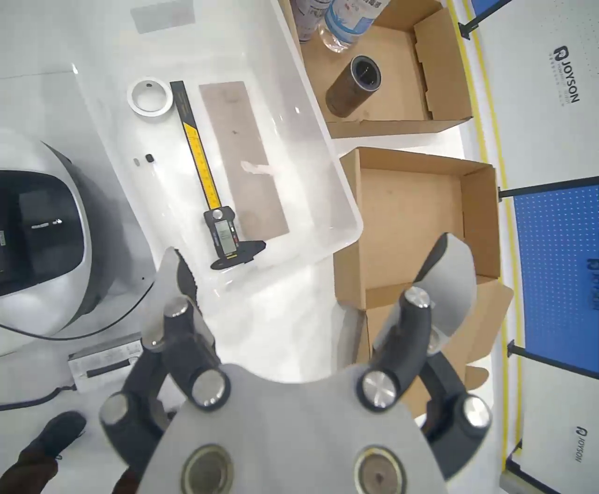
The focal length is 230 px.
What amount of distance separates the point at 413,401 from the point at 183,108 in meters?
0.599

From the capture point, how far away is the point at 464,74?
14.18 inches

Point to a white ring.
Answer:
[149, 99]

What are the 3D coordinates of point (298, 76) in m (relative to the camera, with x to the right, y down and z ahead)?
(0.000, -0.166, 0.226)

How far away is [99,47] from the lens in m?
0.194

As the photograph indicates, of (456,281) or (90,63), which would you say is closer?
(456,281)

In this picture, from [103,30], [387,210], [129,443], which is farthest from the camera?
[387,210]

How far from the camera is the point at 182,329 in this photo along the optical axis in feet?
0.250

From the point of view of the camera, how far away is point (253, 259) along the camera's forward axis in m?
0.299

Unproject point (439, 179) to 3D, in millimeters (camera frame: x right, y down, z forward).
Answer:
(274, -113, 431)

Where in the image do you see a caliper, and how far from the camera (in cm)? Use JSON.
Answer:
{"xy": [201, 159], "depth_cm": 27.0}

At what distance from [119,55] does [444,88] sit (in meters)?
0.489

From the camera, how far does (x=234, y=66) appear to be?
29.1 cm

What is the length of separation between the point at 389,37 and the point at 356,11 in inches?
6.45

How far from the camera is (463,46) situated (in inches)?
67.04

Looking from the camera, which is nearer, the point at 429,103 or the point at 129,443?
the point at 129,443

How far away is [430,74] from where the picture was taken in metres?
0.396

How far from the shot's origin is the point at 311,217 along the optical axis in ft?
1.083

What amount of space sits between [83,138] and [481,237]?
1337 millimetres
